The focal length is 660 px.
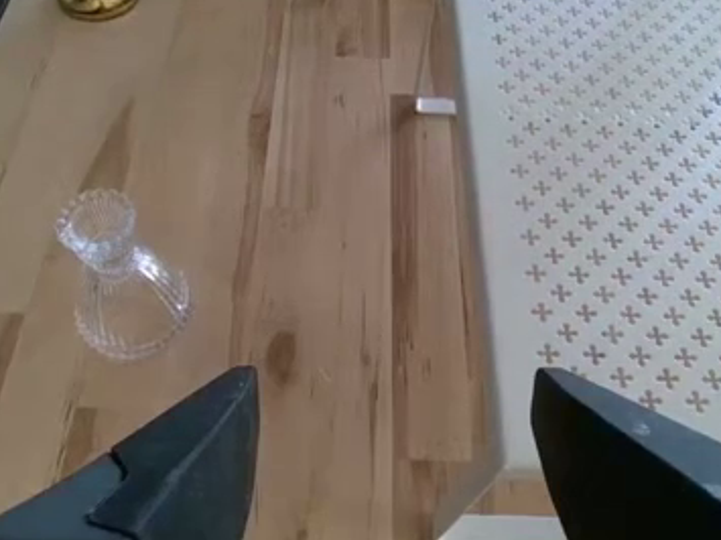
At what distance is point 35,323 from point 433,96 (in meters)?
0.322

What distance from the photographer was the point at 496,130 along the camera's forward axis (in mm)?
279

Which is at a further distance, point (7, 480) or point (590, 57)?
point (7, 480)

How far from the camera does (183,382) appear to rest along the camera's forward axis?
0.373 meters

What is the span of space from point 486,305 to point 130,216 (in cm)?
18.9

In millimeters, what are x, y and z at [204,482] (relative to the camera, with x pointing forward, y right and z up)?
(75, -18, -24)

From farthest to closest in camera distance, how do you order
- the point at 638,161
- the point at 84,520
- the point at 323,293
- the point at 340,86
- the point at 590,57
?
the point at 340,86 → the point at 323,293 → the point at 590,57 → the point at 638,161 → the point at 84,520

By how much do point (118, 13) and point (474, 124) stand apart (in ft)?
1.267

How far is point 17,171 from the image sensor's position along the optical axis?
445 millimetres

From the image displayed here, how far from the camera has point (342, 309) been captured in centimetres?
40.4

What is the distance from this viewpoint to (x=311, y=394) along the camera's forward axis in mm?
374

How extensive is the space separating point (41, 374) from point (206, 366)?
3.68 inches

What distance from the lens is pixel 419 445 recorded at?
36.2 cm

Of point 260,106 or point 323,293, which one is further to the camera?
point 260,106

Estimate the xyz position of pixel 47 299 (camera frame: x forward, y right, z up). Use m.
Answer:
(0.395, -0.191, -0.018)

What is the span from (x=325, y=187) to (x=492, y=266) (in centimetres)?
23.0

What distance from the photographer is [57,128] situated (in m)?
0.468

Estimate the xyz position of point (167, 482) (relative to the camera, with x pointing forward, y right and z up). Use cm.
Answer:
(6.6, -2.0, -2.1)

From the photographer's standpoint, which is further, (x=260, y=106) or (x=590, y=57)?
(x=260, y=106)

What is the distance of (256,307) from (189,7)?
294 millimetres

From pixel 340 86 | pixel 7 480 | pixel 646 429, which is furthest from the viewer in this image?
pixel 340 86

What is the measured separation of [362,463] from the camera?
35.5 cm

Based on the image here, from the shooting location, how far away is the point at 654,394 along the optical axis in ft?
0.719
